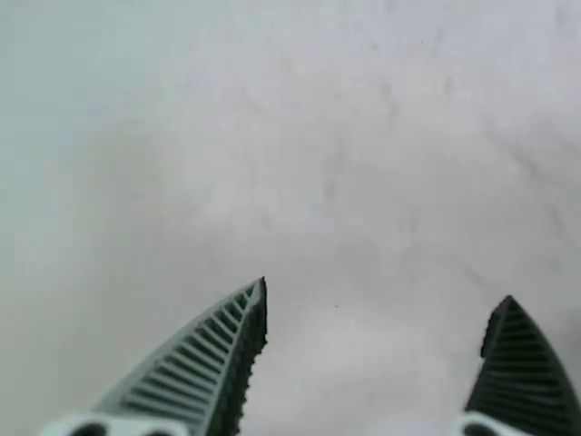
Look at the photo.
| camera proximity the spot at pixel 36,215 vs the spot at pixel 422,388 | The spot at pixel 422,388. |
| measured distance the spot at pixel 36,215 to the spot at pixel 504,270 | 23 centimeters. |
| Euclidean the spot at pixel 309,415–the spot at pixel 422,388 | 5 centimeters. |
| the spot at pixel 309,415 depth value | 17 centimeters. |
| point-to-point distance the spot at pixel 315,381–the spot at pixel 222,104 | 14 centimeters. |
| the spot at pixel 388,20 depth from viewpoint | 19 centimeters. |
| front-most of the spot at pixel 504,270, the spot at pixel 222,104 | The spot at pixel 504,270. |
| the spot at pixel 315,381 camera depth | 17 centimeters. |
